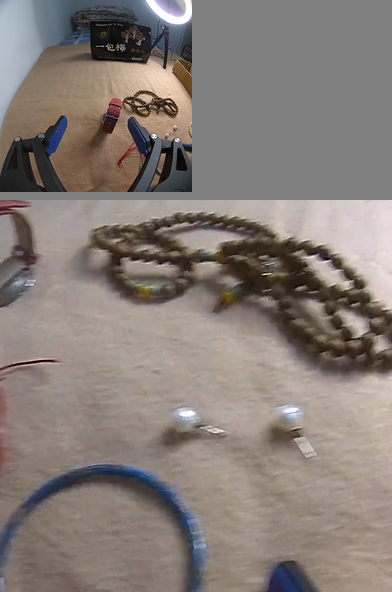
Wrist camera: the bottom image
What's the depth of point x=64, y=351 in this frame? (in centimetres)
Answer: 18.1 centimetres.
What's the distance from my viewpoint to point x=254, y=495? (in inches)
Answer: 5.3 inches.
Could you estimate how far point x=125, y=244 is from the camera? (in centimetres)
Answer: 21.7 centimetres.
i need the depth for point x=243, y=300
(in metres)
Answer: 0.188 metres.
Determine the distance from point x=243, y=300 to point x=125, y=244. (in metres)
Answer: 0.073 metres.
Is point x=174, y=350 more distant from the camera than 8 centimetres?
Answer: Yep.
